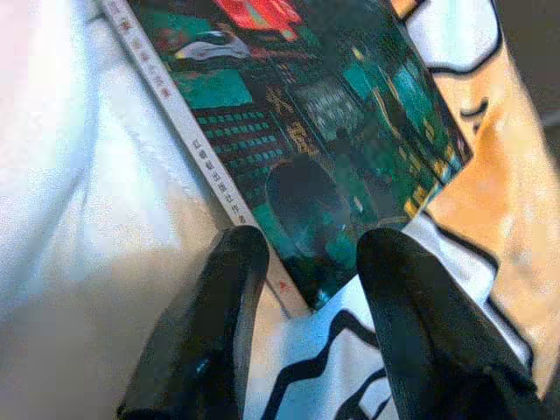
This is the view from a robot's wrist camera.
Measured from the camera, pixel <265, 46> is 0.13 meters away.
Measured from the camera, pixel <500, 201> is 0.19 meters away.
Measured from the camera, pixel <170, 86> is 0.10 meters away.
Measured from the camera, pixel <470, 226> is 0.18 meters away.
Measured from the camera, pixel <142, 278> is 0.09 meters away.
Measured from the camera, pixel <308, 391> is 0.11 meters away.
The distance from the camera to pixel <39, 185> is 0.08 meters.
